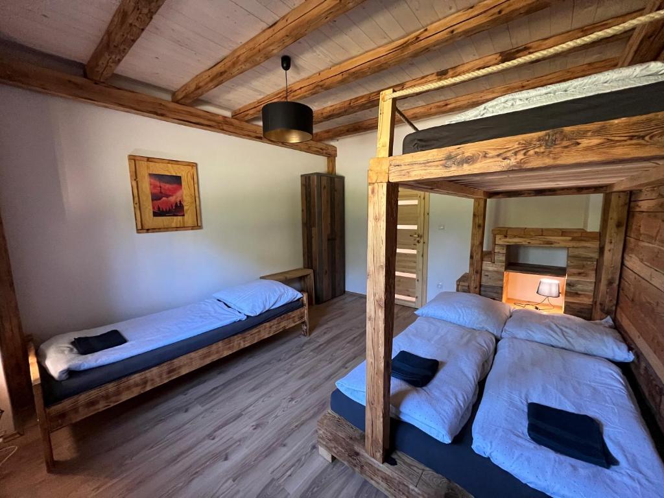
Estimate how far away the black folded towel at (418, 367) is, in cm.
168.6
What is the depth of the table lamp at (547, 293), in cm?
274.4
